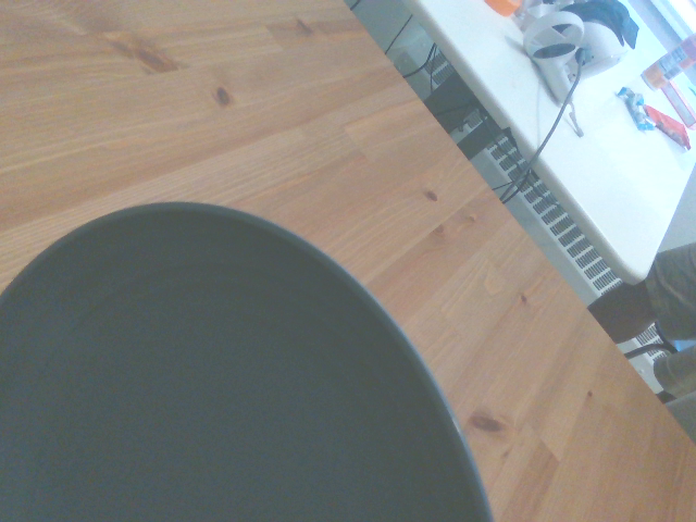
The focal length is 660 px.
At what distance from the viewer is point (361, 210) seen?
583mm

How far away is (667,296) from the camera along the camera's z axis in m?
1.52

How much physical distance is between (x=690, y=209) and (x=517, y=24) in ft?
4.18

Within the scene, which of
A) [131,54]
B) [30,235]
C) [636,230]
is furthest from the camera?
[636,230]

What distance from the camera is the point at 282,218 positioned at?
51.1 cm

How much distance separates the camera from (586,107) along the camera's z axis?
113.1 cm

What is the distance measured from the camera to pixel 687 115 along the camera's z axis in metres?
1.55

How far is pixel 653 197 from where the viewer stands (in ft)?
3.58

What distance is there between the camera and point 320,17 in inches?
28.55

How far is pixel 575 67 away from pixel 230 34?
0.66 m

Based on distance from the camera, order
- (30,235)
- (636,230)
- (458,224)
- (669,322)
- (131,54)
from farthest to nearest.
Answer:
(669,322) → (636,230) → (458,224) → (131,54) → (30,235)

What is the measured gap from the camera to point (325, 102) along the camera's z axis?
639 millimetres

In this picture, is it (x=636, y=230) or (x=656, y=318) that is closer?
(x=636, y=230)

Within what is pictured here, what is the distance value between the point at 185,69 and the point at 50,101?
0.426ft

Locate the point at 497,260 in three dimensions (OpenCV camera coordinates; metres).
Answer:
(0.157, -0.001, 0.696)

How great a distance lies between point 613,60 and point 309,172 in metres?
0.75

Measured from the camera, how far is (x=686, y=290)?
1.49 metres

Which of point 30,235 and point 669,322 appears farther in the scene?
point 669,322

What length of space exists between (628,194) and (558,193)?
20.1 cm

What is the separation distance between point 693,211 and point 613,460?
5.555 ft

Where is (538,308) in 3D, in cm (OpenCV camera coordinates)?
(20.1, 5.0, 69.8)

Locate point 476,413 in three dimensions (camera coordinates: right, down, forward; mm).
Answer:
(105, 125, 539)

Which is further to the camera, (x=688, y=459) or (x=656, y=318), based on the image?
(x=656, y=318)
